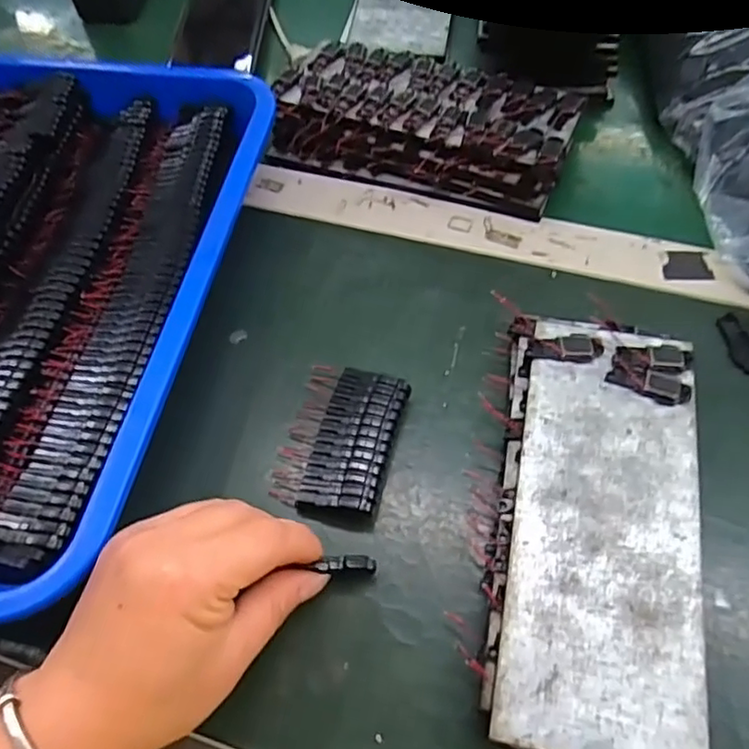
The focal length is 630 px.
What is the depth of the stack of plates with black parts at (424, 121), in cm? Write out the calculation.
Opposite edges: (271, 88), (567, 153)
True span ≈ 20.7 cm
Span in the image = √((567 − 271)² + (153 − 88)²) = 303 px
Distance = focal length × true span / span in the image = 630 × 20.7 / 303 = 43.0 cm
